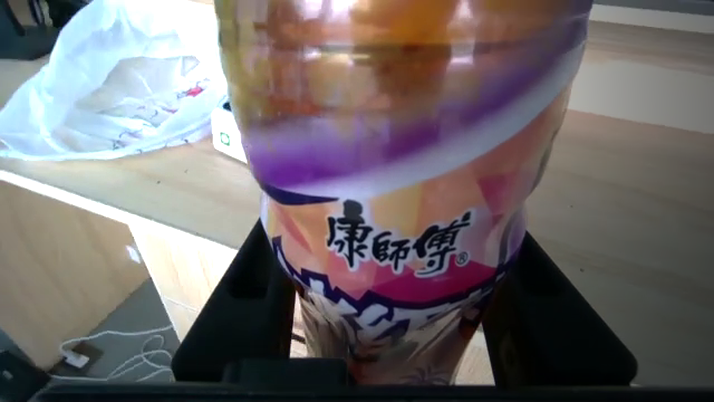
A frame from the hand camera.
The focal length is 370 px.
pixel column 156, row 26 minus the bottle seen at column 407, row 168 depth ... 52.9 cm
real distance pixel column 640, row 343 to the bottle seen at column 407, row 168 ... 35.5 cm
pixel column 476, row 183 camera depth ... 6.4 cm
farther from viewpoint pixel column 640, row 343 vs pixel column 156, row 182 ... pixel column 156, row 182
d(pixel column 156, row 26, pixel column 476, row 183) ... 68.2 cm
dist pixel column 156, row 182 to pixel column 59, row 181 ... 10.9 cm
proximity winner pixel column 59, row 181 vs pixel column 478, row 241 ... pixel column 478, row 241
